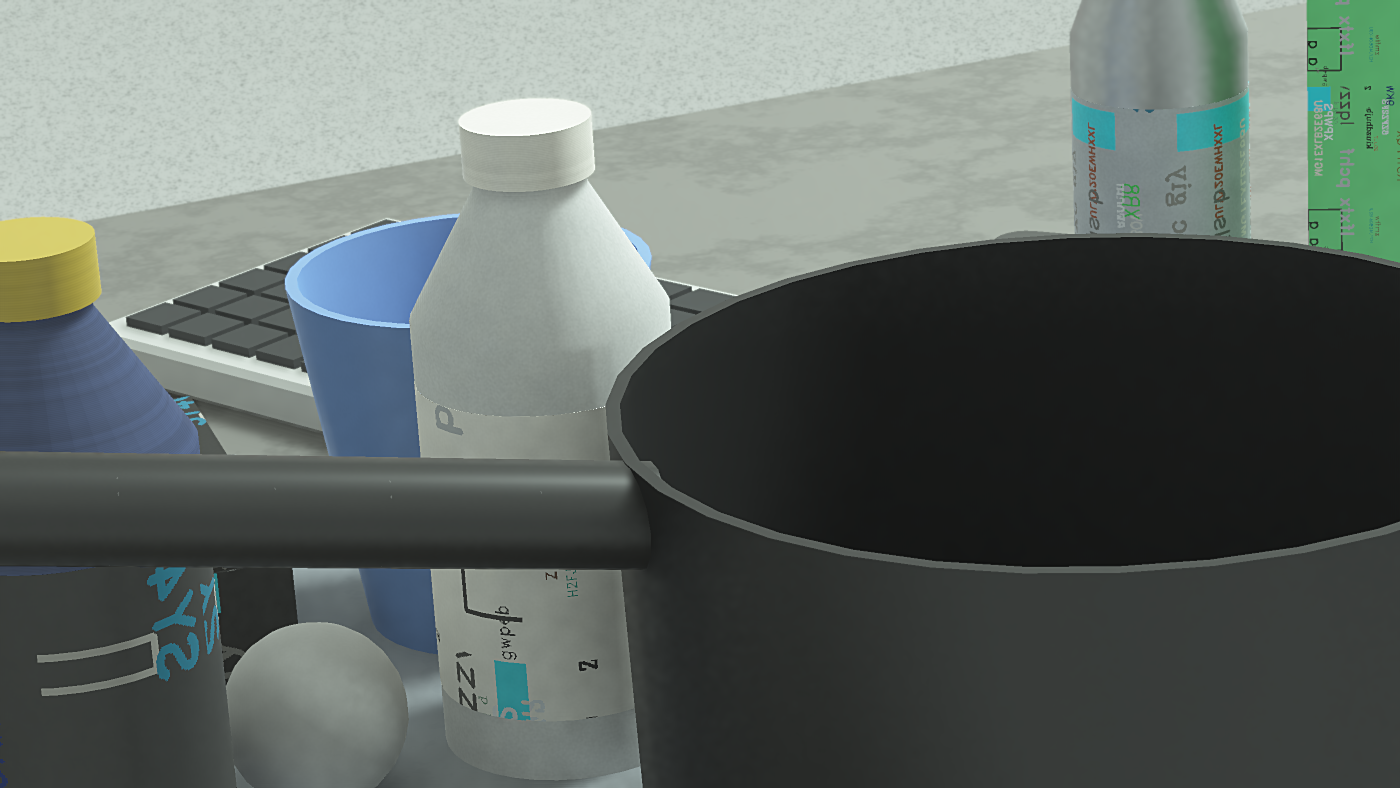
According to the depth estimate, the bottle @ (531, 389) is 900 mm from the camera.
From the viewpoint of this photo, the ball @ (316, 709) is 902 mm away.
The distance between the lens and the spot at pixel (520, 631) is 921 mm.
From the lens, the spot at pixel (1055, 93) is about 1446 mm away.
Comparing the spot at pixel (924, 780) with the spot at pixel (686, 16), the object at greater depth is the spot at pixel (686, 16).
